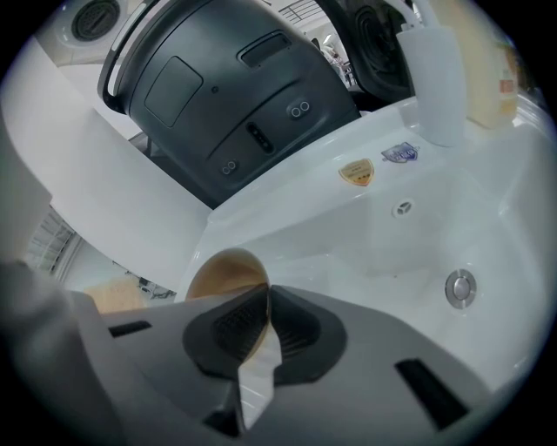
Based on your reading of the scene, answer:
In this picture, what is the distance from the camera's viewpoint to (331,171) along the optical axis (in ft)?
0.49

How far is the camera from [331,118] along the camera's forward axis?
256 millimetres

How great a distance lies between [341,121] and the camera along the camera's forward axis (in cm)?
26.4

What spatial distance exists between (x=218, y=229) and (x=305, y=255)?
18.3cm

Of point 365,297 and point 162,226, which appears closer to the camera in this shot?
point 365,297

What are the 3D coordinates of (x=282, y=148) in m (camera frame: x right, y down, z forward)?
(0.022, -0.185, 0.304)

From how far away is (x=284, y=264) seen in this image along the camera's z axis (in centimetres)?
18.4

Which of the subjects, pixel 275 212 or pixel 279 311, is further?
pixel 275 212

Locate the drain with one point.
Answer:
(459, 286)

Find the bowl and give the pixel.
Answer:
(219, 273)

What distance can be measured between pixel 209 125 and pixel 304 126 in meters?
0.23

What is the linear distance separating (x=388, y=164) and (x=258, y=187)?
18.8cm

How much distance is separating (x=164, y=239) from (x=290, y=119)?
0.40 meters

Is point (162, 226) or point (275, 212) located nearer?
point (275, 212)

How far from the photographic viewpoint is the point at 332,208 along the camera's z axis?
0.430ft

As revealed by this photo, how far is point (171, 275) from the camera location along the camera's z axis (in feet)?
1.05

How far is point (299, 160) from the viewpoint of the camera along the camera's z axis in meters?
0.18

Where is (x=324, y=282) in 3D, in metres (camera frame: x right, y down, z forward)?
(0.070, 0.084, 0.166)

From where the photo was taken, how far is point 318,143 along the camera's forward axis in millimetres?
165
